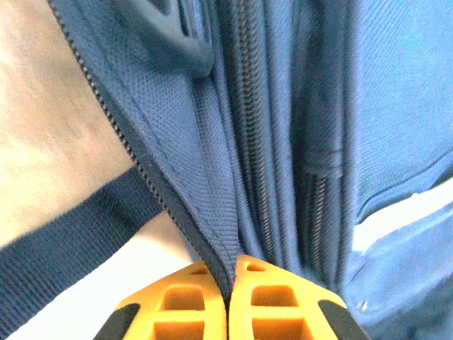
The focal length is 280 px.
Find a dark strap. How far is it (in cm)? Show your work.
Pixel: (64, 248)
Opposite edges: (44, 224), (85, 276)
Apparent size = sqrt((85 - 44)**2 + (276 - 224)**2) = 66 px
Actual size ~ 2.4 cm
Depth = focal length * actual size / apparent size = 280 * 2.4 / 66 = 10.2 cm
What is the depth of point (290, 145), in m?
0.099
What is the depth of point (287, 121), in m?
0.095
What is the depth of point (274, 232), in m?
0.104
